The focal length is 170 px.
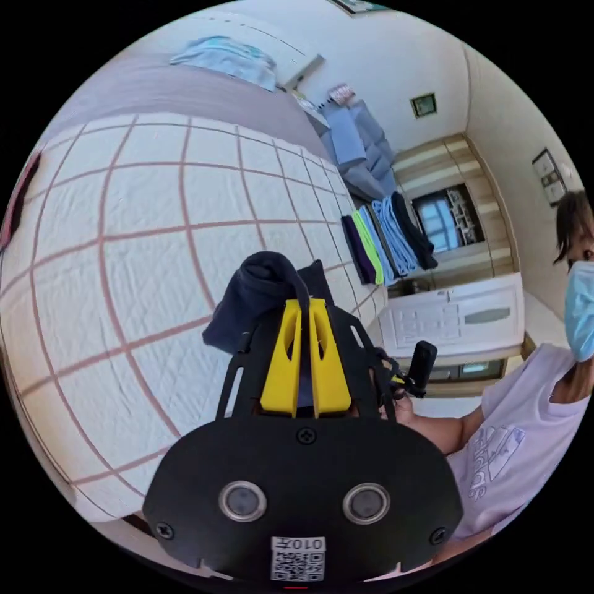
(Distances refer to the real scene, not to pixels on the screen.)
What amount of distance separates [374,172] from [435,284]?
2.049 meters

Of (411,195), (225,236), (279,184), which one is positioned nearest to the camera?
(225,236)

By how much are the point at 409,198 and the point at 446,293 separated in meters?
2.025

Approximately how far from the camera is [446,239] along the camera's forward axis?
2287mm

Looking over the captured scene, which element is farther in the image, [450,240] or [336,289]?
[450,240]

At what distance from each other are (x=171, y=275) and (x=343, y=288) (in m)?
0.518

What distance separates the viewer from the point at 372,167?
188.1 cm

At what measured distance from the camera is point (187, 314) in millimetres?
251

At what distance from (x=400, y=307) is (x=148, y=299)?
2.176 metres

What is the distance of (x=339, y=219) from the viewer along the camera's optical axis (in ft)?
2.238

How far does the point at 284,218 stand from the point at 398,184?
329.1 cm

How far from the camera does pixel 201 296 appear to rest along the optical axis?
0.272 meters

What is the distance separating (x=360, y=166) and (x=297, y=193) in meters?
1.645

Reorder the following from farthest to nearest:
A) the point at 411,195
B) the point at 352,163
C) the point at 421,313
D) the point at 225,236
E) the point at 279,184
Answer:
the point at 411,195
the point at 421,313
the point at 352,163
the point at 279,184
the point at 225,236

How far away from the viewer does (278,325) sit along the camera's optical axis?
9.9 cm

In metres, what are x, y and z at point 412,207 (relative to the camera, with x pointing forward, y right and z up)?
(2.448, 2.033, 1.712)

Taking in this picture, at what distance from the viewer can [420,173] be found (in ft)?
6.690

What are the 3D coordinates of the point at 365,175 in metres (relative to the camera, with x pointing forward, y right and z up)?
(1.627, 0.786, 1.496)

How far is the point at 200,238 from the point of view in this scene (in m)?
0.280

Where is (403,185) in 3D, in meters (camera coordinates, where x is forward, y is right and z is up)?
(2.349, 1.873, 2.105)

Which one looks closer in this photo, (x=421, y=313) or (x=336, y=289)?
(x=336, y=289)

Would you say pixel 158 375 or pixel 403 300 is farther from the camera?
pixel 403 300

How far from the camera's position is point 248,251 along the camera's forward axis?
13.92 inches
